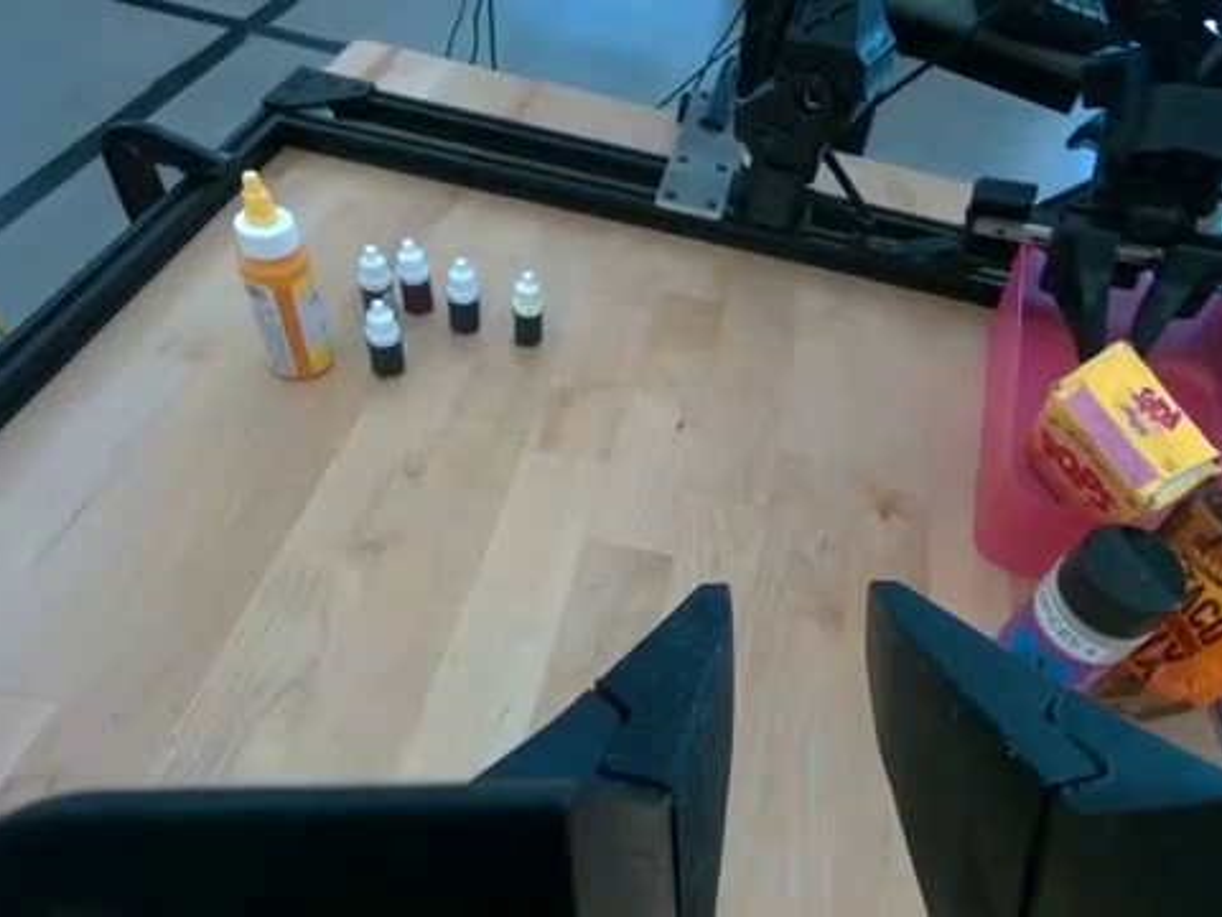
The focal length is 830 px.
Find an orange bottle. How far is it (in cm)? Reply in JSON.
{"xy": [281, 281], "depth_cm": 41.4}
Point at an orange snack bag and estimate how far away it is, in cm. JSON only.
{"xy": [1202, 625], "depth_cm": 36.7}
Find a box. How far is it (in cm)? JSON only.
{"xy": [1131, 434], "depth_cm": 37.9}
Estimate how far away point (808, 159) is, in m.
0.580
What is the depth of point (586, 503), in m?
0.445
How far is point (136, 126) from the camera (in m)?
0.520
